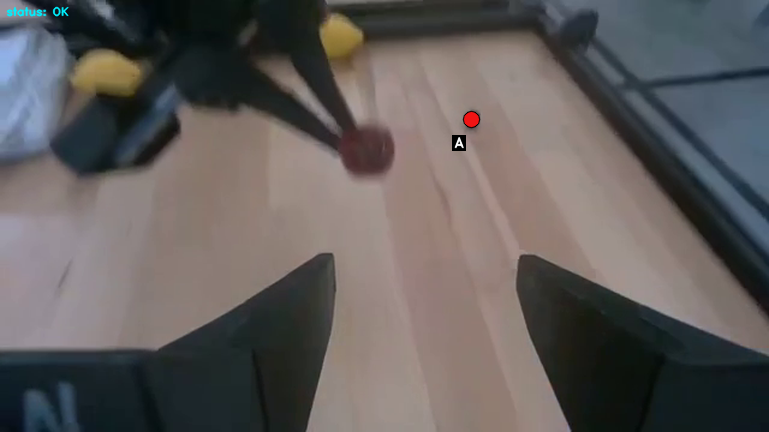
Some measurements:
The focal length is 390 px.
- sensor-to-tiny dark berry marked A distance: 0.372 metres
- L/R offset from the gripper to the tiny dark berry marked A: right 0.072 metres
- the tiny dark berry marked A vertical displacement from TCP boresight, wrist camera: up 0.011 metres
